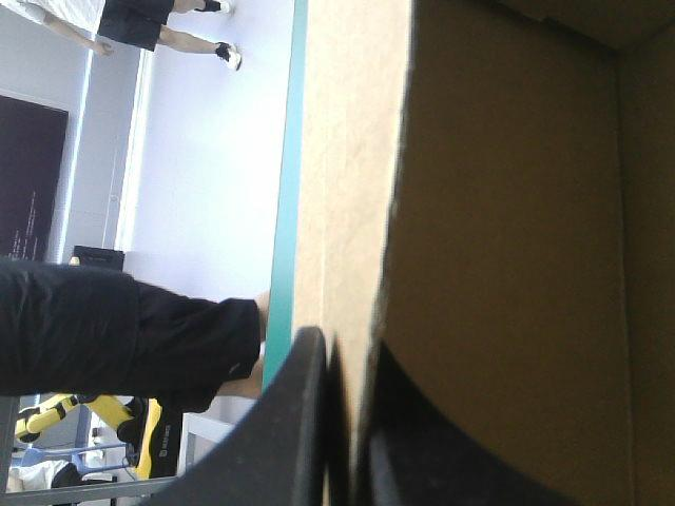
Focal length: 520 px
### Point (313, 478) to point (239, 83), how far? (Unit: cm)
358.9

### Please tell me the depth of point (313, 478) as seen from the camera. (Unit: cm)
6.8

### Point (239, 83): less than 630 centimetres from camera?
Yes

